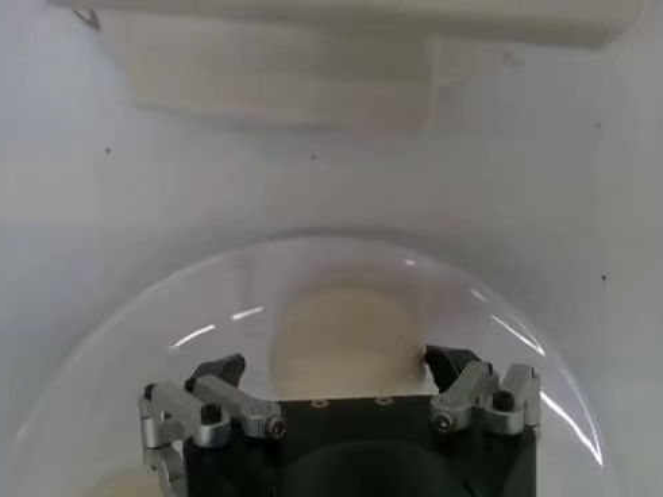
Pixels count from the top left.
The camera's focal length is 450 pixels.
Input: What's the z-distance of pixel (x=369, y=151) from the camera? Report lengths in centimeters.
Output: 25.7cm
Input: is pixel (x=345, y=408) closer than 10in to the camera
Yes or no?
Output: Yes
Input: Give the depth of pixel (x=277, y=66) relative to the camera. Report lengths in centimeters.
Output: 24.7cm
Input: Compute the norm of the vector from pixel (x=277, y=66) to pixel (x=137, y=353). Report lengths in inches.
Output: 6.7in
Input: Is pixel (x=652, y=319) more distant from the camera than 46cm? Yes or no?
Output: No
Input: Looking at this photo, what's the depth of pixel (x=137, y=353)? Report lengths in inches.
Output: 8.7in
